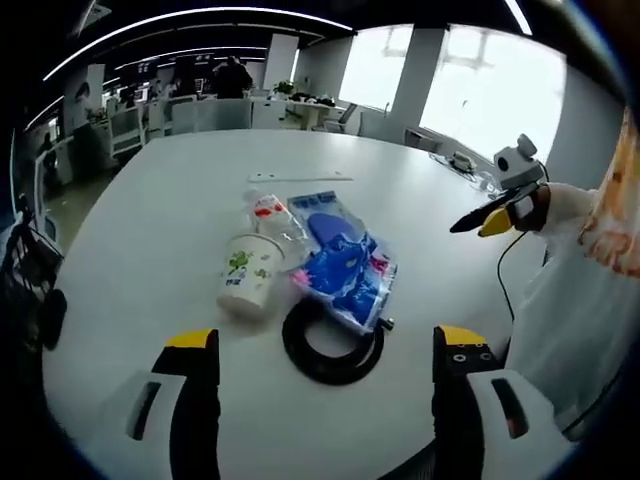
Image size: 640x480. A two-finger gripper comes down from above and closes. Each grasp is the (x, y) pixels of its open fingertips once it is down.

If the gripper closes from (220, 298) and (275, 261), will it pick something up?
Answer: No

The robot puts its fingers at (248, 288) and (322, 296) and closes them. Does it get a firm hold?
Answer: No

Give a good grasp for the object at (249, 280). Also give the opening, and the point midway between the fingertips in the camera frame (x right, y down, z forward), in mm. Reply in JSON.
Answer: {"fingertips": [[215, 273], [285, 283]], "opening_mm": 83, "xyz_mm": [-86, 47, 224]}

